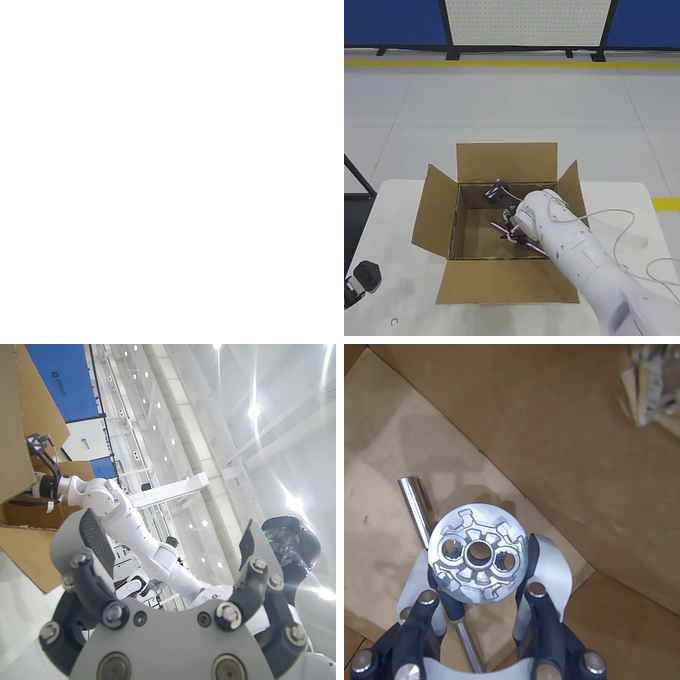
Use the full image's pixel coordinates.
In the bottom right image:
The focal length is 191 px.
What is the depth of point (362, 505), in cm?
15.7
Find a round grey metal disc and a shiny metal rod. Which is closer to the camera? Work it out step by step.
Round grey metal disc: pixel (477, 537), depth ≈ 10.5 cm
Shiny metal rod: pixel (414, 506), depth ≈ 14.8 cm
Compare the depths: 10.5 < 14.8
Closer: round grey metal disc
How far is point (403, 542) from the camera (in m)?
0.17
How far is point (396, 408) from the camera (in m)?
0.14
